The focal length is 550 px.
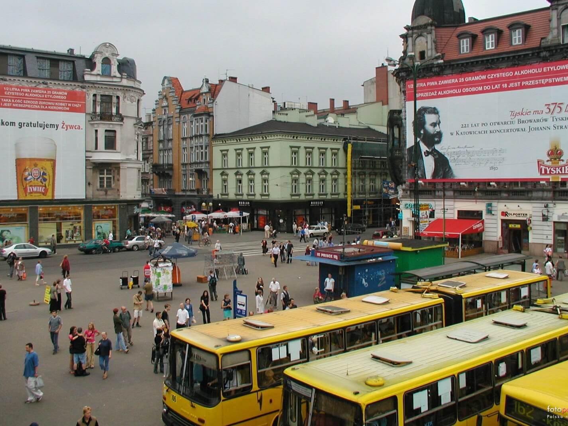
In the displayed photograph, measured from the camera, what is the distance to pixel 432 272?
66.7 feet

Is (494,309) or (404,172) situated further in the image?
(404,172)

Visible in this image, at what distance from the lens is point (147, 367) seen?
1685cm

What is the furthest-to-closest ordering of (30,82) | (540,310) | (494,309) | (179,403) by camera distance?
(30,82) → (494,309) → (540,310) → (179,403)

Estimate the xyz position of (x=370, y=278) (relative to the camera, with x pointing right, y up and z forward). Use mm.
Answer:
(3975, -2984, 25244)

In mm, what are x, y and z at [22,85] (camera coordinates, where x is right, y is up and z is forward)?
(-22034, 10751, 46465)

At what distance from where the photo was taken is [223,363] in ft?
35.6

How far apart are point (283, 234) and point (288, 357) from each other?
50.2 metres

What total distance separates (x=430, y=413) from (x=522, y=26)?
136ft

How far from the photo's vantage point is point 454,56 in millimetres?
46764

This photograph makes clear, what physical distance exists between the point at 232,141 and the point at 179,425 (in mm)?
57525

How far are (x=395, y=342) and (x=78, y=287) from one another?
2303 centimetres

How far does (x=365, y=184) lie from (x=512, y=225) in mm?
29638

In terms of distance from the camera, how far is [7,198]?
4603cm

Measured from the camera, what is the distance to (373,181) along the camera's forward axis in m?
71.9

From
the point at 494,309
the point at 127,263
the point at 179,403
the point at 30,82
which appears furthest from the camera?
the point at 30,82

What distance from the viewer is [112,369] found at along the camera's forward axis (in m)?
16.7

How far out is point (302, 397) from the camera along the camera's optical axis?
9233mm

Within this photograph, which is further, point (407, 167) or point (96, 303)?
point (407, 167)

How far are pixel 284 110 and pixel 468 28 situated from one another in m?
32.6

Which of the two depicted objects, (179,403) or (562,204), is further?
(562,204)

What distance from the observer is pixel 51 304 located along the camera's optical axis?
22.3 m

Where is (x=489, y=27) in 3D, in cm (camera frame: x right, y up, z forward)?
(1694, 1533, 4538)
